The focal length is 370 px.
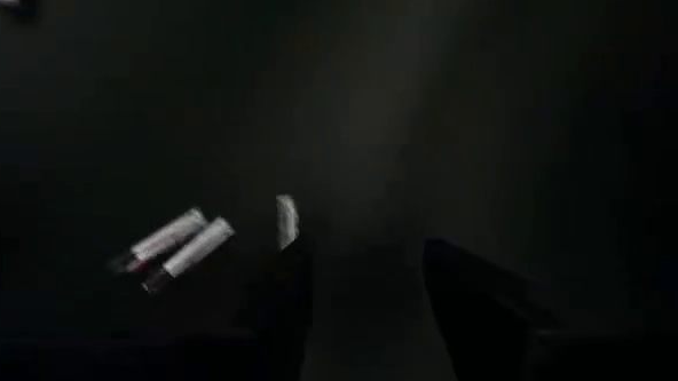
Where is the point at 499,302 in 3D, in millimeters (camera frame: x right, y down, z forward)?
(29, 20, 67)

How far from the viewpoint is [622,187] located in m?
0.195

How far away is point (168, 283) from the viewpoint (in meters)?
0.165

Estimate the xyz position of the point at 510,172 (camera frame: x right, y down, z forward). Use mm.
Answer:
(87, -9, 189)

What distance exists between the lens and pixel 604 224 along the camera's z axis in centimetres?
19.2

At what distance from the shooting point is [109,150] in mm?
169

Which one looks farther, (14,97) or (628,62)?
(628,62)

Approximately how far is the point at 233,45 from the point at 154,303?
0.127 m

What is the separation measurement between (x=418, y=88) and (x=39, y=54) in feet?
0.602

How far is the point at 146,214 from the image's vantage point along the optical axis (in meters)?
0.167

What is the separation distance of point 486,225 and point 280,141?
0.110 meters

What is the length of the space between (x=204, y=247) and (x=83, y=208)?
0.188ft

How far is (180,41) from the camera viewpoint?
0.179m

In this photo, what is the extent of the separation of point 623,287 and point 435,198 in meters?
0.107

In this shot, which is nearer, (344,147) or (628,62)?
(344,147)

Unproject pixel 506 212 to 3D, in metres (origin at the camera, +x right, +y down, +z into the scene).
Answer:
(0.084, 0.011, 0.186)

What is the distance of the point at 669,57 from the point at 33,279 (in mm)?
343

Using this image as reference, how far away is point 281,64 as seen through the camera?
7.21 inches

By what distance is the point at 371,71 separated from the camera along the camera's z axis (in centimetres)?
18.8

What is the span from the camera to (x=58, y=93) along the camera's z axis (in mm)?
170

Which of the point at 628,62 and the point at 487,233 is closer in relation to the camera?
the point at 487,233
